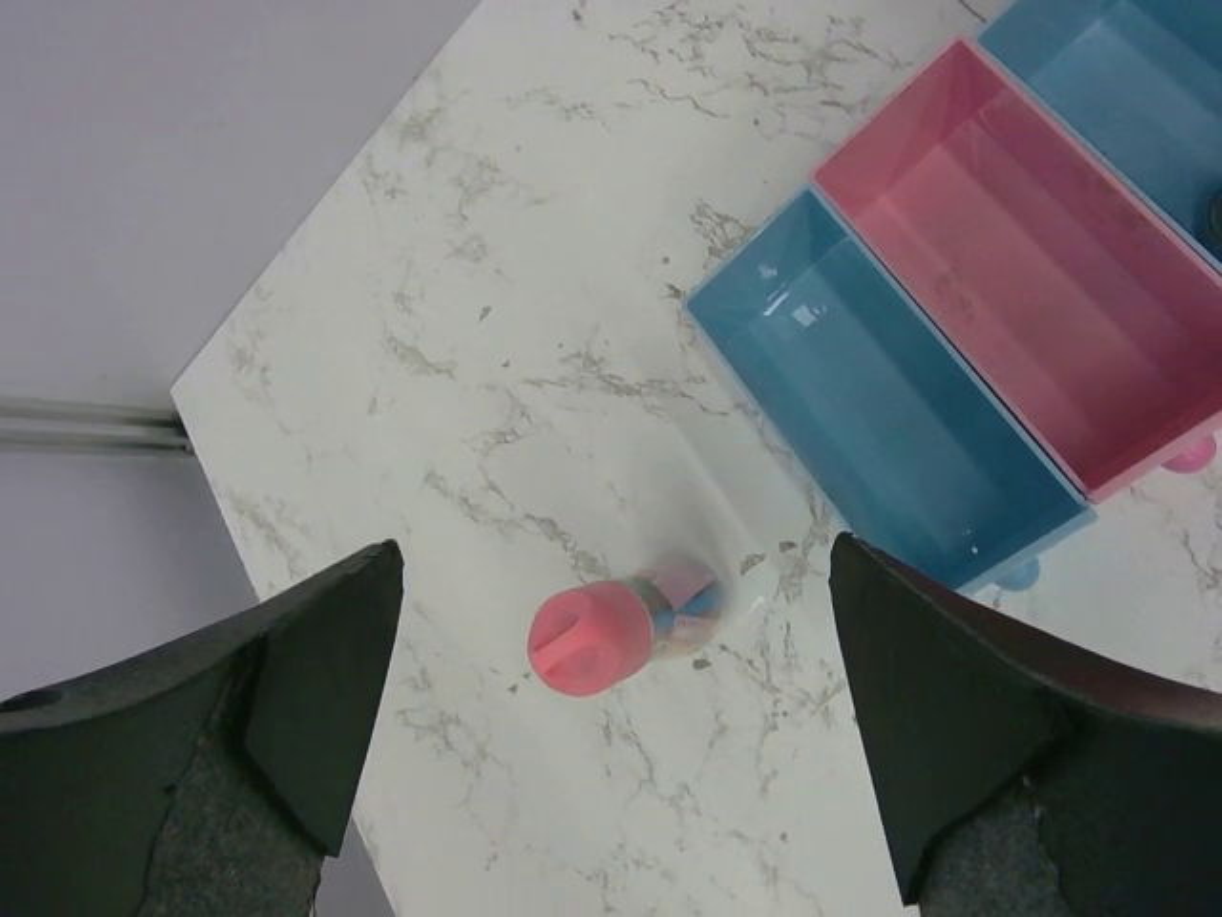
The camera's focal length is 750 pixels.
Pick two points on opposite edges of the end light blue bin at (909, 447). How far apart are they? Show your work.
Physical span ≈ 16.8 cm
Opposite edges: (741, 252), (1014, 569)
Apparent span = sqrt((1014 - 741)^2 + (569 - 252)^2) = 418 px
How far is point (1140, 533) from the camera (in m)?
0.309
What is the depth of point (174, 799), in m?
0.075
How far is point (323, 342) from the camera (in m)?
0.541
